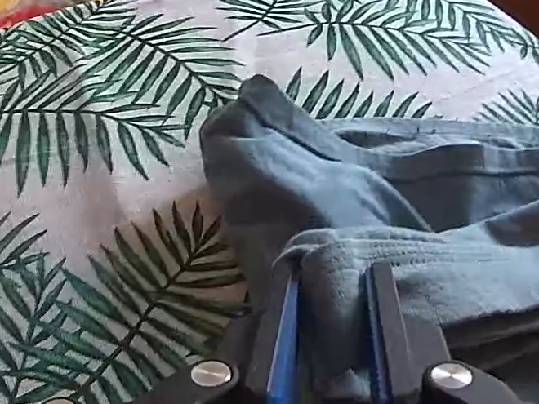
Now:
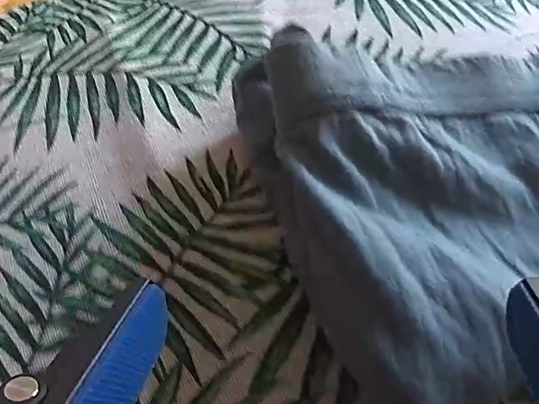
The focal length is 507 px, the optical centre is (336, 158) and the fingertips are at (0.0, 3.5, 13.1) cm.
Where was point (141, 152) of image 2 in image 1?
[110, 200]
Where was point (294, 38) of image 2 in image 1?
[261, 89]
